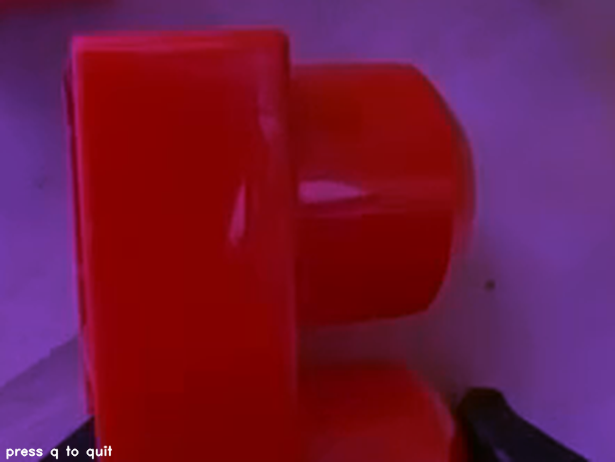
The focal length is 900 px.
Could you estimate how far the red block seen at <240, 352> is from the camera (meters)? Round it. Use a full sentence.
Seen from the camera, the red block seen at <240, 352> lies at a depth of 0.08 meters.
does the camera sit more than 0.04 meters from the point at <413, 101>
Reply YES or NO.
YES.
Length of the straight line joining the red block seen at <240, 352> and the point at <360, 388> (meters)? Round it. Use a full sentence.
The vector from the red block seen at <240, 352> to the point at <360, 388> has a length of 0.02 meters.
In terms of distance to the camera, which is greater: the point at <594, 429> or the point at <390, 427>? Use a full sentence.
Of the point at <594, 429> and the point at <390, 427>, the one sitting further away is the point at <594, 429>.
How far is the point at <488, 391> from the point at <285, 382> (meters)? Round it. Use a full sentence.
The straight-line distance between the point at <488, 391> and the point at <285, 382> is 0.04 meters.
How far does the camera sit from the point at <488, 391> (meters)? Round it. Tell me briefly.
The depth of the point at <488, 391> is 0.11 meters.
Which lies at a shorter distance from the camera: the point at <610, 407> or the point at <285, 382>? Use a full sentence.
Of the point at <610, 407> and the point at <285, 382>, the lower depth value goes to the point at <285, 382>.
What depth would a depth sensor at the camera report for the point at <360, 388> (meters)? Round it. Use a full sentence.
From where the picture was taken, the point at <360, 388> is about 0.10 meters away.
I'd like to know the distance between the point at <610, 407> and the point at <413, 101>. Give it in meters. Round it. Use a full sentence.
Taking depth into account, the point at <610, 407> and the point at <413, 101> are 0.05 meters apart.
